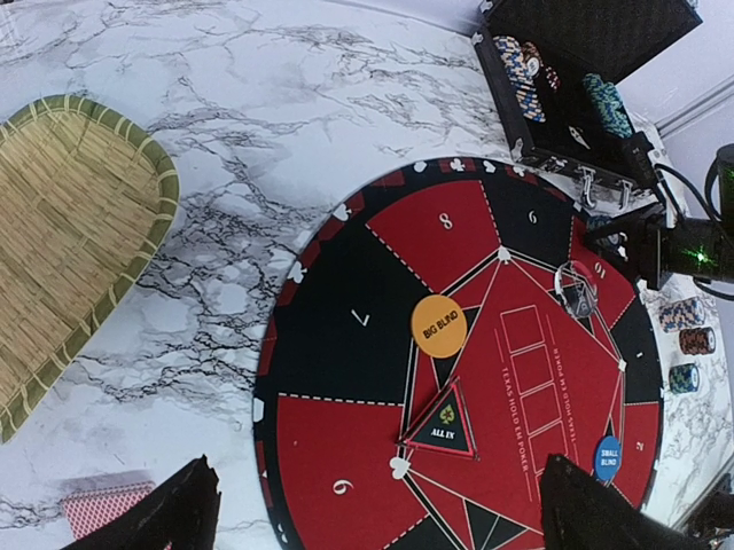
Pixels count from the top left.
- If the robot grabbed at the view's centre and missed the blue disc at (608, 461), on which side of the blue disc at (608, 461) did that attempt land, right or left?
- left
- Which vertical line of a 3x3 composition grid lies farther from the blue disc at (608, 461): left or right?
- left
